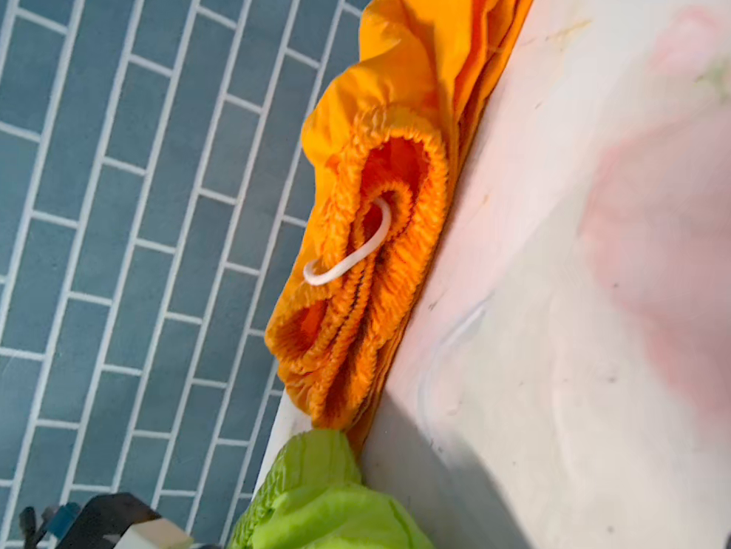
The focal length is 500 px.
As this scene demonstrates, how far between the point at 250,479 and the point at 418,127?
1.681 ft

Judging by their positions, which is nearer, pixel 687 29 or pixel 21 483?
pixel 687 29

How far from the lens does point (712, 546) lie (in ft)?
0.311

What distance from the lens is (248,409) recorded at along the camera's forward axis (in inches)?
23.98

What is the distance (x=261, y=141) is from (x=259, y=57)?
7.7 centimetres

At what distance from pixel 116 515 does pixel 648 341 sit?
25.1 cm

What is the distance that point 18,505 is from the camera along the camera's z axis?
0.573m

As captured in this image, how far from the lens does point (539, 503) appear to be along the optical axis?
148mm

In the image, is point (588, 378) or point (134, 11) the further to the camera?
point (134, 11)

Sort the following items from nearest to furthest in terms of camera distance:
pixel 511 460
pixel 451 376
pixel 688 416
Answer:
pixel 688 416 < pixel 511 460 < pixel 451 376

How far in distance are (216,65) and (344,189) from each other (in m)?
0.330

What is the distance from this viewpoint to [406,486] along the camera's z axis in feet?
0.774

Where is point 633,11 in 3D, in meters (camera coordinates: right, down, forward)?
(0.094, -0.086, 0.159)

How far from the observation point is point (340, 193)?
0.268 m

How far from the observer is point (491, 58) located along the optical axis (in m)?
0.248

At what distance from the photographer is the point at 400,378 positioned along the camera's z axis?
27.1cm

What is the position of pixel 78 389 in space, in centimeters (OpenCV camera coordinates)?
(-27.4, 10.7, 56.2)

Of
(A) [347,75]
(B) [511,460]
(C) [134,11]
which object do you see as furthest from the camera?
(C) [134,11]

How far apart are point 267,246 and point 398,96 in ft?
1.110

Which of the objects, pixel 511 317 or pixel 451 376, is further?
pixel 451 376

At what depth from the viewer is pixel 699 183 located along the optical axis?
0.387 ft

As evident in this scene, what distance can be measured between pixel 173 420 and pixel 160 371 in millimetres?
56

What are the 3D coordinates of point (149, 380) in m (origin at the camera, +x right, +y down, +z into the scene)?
(-0.216, 0.104, 0.576)
